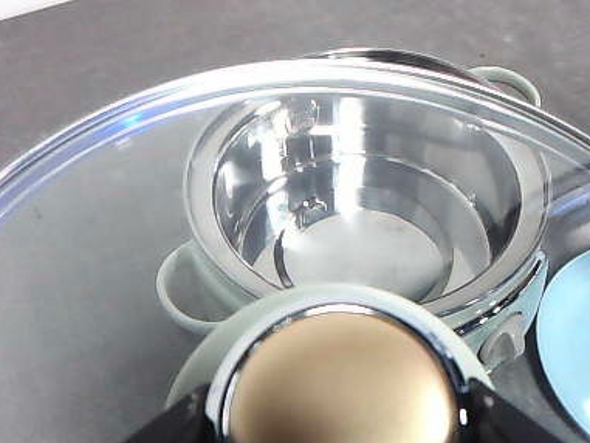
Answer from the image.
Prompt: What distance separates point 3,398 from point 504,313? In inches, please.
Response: 14.2

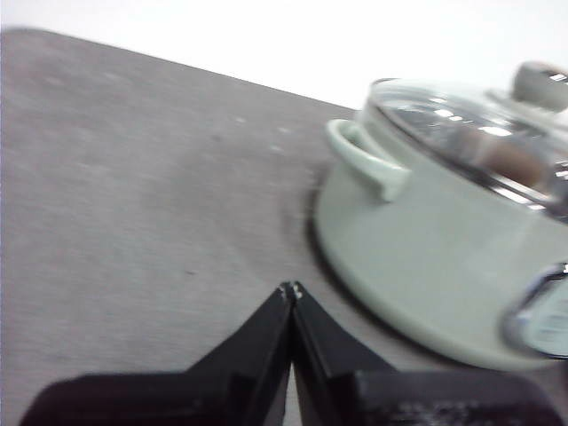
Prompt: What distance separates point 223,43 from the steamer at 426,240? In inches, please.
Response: 23.6

